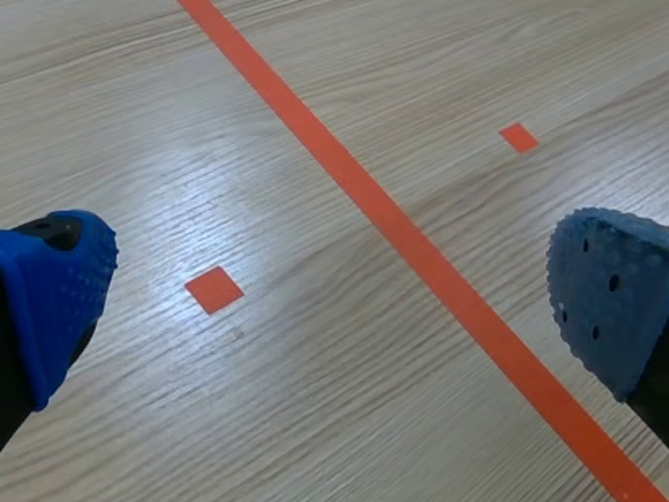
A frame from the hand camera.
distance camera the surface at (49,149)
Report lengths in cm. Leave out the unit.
31.5
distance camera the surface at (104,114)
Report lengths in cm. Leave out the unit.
33.6
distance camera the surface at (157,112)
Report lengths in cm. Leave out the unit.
34.4
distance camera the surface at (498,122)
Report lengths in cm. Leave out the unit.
39.8
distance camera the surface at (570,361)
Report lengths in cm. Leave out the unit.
31.0
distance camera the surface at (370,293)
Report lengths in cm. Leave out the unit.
30.8
